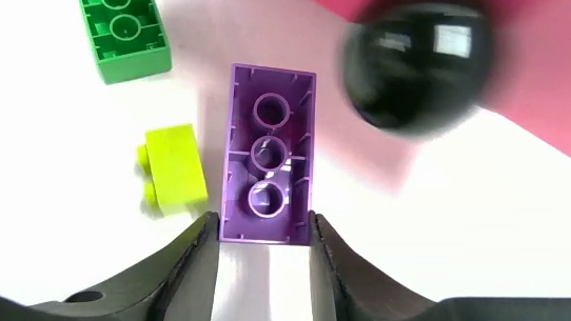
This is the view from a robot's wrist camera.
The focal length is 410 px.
- For this image, determine the depth of the purple lego at pixel (271, 123). (Unit: inches) No need to be exact. Write numbers in words.
- six inches
- Does a 2.8 inches opening suffice to grasp the purple lego at pixel (271, 123) across its width? Yes or no?
- yes
- Which object has the greater depth, the yellow-green lego at pixel (170, 161) or the dark green lego at pixel (125, 29)?
- the dark green lego
- Say how far the dark green lego at pixel (125, 29) is from the yellow-green lego at pixel (170, 161). (Unit: inches) No need to be exact. Write numbers in words.
- three inches
